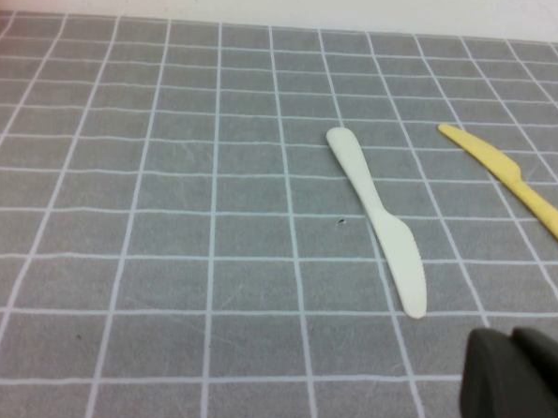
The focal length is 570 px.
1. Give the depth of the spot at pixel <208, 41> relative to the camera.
about 52.9 cm
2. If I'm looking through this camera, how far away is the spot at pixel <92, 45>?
about 50.1 cm
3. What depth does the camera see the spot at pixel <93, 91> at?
about 44.7 cm
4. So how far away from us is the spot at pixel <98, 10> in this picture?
about 54.6 cm
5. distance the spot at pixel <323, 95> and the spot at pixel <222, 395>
about 28.7 cm
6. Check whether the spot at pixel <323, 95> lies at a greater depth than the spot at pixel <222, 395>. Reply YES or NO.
YES
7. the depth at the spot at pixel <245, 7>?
about 55.3 cm
